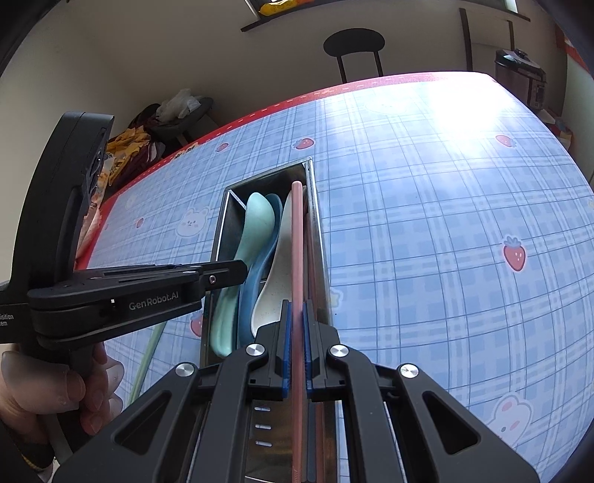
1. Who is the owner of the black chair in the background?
The owner of the chair cannot be determined from the photo.
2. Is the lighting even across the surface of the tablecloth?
No, there is a bright patch of glare on the far right part of the tablecloth.
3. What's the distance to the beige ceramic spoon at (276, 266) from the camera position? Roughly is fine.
18 centimetres
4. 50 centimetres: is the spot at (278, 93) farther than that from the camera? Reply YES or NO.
YES
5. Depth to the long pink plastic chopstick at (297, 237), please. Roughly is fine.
14 centimetres
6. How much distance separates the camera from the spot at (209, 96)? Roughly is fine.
95 centimetres
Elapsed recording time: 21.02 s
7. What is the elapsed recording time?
21.02 s
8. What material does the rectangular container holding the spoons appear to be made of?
The container appears to be made of shiny metal.
